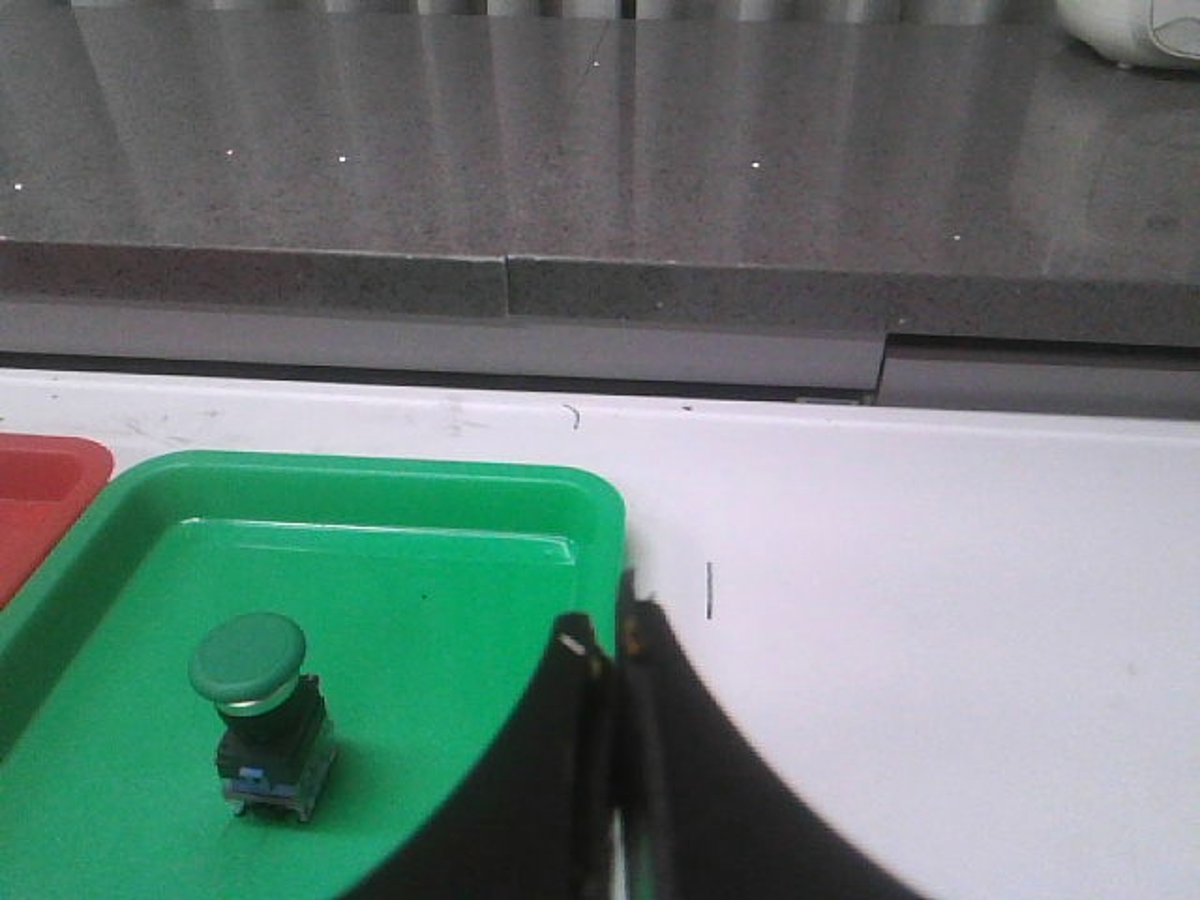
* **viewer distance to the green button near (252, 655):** 311 millimetres.
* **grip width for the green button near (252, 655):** 36 millimetres.
